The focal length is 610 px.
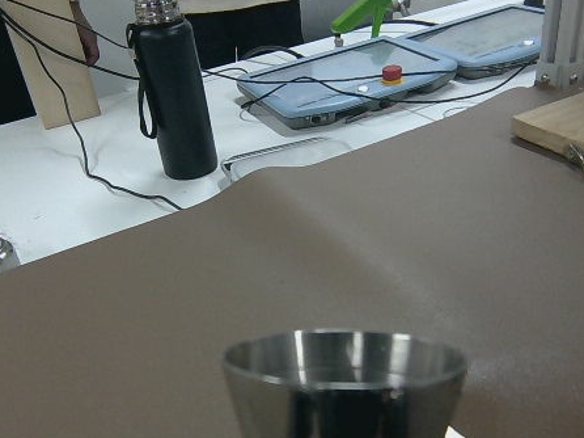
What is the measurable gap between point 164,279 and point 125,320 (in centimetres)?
4.3

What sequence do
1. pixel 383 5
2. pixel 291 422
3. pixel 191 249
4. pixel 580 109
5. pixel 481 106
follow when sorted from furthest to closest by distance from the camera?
1. pixel 383 5
2. pixel 481 106
3. pixel 580 109
4. pixel 191 249
5. pixel 291 422

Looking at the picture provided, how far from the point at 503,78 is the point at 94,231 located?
653mm

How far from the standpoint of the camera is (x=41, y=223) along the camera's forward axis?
28.17 inches

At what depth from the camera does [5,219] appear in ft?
2.413

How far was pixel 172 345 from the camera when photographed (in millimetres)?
345

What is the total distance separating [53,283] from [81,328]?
0.200 feet

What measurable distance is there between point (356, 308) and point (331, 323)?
0.019 meters

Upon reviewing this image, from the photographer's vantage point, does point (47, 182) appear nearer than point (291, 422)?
No

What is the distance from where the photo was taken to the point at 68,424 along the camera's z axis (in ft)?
0.992

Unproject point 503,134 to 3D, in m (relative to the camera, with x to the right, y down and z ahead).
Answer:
(0.186, -0.074, 0.542)

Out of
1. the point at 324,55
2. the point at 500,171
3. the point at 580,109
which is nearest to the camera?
the point at 500,171

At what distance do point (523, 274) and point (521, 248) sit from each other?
29 mm

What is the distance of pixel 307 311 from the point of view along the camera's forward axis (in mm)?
359

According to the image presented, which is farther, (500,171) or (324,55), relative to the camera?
(324,55)

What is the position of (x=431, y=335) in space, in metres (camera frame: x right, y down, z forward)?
(0.076, 0.063, 0.330)

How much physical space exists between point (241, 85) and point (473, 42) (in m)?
0.402

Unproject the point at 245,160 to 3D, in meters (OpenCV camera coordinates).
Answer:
(-0.054, -0.068, 0.716)

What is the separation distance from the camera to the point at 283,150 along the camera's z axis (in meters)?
0.731

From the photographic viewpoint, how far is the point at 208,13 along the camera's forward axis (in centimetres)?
135.2

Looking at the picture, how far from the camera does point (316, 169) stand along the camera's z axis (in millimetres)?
517

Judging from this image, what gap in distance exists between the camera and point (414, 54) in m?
1.017
